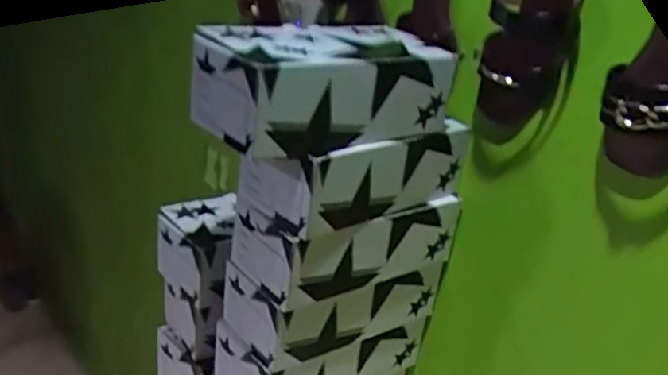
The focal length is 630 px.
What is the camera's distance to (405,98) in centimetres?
68.4

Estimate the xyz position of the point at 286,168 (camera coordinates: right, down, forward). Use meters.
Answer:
(-0.047, -0.019, 0.628)

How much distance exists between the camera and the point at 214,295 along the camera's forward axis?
83.0 cm

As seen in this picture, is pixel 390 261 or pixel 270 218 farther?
pixel 390 261

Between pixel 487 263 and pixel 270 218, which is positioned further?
pixel 487 263

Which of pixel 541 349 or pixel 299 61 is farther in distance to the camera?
pixel 541 349

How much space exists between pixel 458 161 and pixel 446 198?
1.94 inches

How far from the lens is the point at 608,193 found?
2.166ft

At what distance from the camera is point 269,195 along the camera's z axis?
0.671 metres

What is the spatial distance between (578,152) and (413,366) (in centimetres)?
42.5

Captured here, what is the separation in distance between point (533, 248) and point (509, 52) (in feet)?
0.778

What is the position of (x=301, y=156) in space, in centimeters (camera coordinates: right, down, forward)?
(-3.2, -3.0, 62.2)

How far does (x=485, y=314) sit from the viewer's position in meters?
0.842

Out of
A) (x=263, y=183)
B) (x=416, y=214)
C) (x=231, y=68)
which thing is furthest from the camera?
(x=416, y=214)

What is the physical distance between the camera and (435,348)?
0.915 meters

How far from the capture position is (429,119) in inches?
28.53

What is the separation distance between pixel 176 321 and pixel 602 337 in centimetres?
58.9

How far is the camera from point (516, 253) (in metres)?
0.785

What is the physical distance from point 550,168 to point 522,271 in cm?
14.2

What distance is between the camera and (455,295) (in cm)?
87.4

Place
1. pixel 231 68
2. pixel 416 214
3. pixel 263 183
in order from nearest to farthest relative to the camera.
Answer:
pixel 231 68
pixel 263 183
pixel 416 214

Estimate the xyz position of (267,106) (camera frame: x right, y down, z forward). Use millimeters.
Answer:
(-59, -73, 564)

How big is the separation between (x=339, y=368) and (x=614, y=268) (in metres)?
0.357
